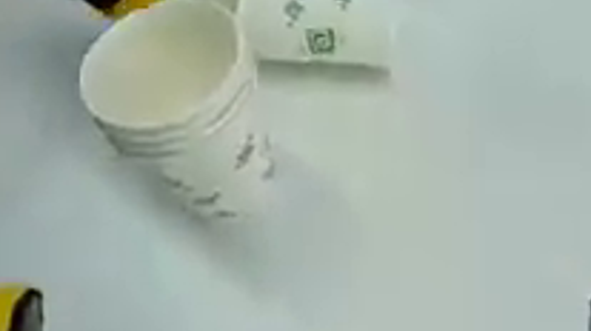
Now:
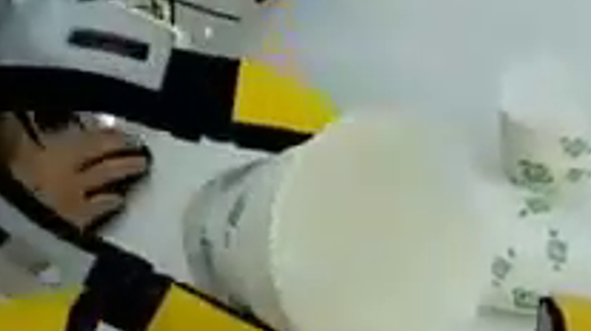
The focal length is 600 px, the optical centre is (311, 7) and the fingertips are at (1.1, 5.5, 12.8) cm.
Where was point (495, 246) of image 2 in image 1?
out of view
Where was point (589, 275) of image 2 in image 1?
[373, 15]
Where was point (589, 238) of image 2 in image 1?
out of view
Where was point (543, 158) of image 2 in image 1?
out of view
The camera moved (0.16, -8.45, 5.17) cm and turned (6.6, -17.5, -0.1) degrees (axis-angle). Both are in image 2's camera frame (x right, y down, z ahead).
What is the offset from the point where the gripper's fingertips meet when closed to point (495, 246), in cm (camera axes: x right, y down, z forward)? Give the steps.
In image 1: out of view, so can't triangulate
Depth ≈ 26.0 cm
Right of the camera ≈ 8.7 cm
Down from the camera ≈ 11.4 cm
From the fingertips = (right, down, depth) - fingertips = (8.7, 11.4, 26.0) - (1.1, 5.5, 12.8) = (7.6, 5.9, 13.2) cm
Would the fingertips close on that exact spot? no
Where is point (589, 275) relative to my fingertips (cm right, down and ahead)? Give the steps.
In image 1: (373, 15)
Lens distortion: too large to triangulate
Depth ≈ 23.7 cm
Right of the camera ≈ 12.9 cm
Down from the camera ≈ 12.4 cm
From the fingertips = (right, down, depth) - fingertips = (12.9, 12.4, 23.7) - (1.1, 5.5, 12.8) = (11.8, 6.9, 10.9) cm
Would the fingertips close on that exact spot? no
